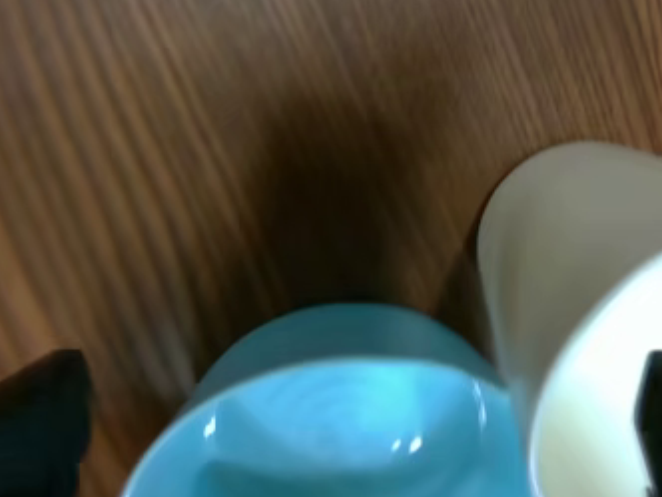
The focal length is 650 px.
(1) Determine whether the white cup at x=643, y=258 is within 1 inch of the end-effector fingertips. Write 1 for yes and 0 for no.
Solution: 0
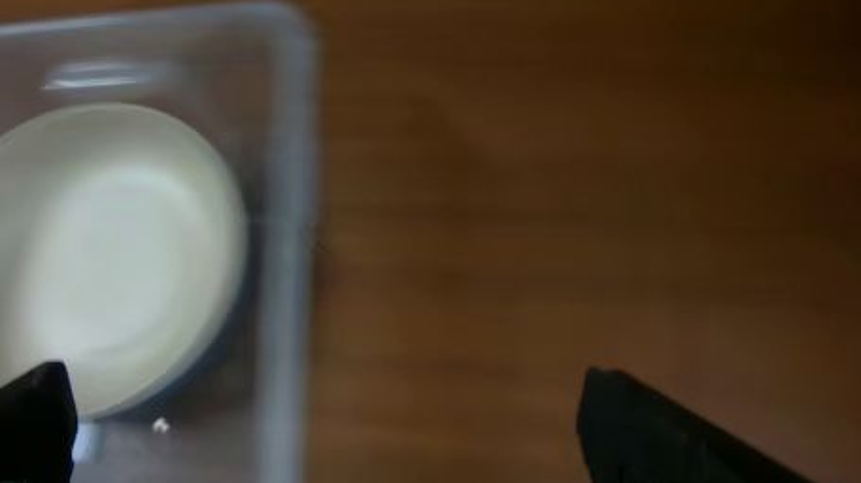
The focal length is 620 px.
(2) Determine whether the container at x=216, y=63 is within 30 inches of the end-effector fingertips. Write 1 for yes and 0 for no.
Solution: 1
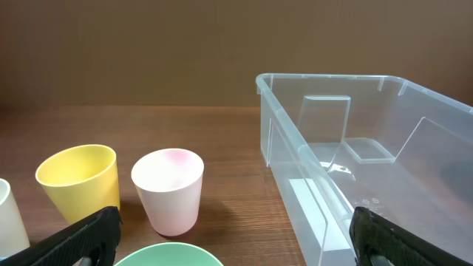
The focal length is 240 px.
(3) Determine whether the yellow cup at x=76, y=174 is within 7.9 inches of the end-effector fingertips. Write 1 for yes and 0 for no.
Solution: 0
